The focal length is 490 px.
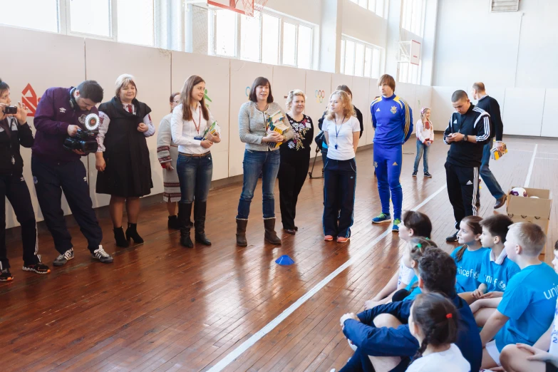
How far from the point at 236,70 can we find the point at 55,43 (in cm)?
343

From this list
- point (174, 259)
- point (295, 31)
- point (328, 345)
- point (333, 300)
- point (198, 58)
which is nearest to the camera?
point (328, 345)

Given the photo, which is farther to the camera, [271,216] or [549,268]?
[271,216]

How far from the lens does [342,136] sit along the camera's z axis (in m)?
5.02

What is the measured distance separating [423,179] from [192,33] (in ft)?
16.7

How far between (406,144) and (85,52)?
13.0 metres

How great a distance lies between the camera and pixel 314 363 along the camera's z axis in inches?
112

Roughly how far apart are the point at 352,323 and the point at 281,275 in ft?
6.18

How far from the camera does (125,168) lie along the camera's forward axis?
4629mm

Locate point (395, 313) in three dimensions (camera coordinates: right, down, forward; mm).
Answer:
(585, 640, 2467)

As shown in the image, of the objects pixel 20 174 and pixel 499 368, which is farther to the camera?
pixel 20 174

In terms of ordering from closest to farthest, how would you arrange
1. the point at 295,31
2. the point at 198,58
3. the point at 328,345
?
the point at 328,345, the point at 198,58, the point at 295,31

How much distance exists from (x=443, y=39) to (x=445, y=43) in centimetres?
19

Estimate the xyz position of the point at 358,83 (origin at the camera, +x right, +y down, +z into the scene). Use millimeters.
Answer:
(2186, -2826, 13547)

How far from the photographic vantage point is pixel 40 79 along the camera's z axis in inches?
196

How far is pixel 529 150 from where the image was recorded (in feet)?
50.4

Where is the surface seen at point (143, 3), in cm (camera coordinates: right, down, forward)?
(-209, -282, 755)

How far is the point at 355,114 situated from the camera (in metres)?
5.29

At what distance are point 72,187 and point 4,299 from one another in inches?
42.0

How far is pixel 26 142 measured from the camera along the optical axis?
3877 millimetres

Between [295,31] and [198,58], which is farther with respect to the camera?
[295,31]

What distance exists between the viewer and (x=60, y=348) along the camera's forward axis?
2.91 meters

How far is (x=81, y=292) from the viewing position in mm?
3715
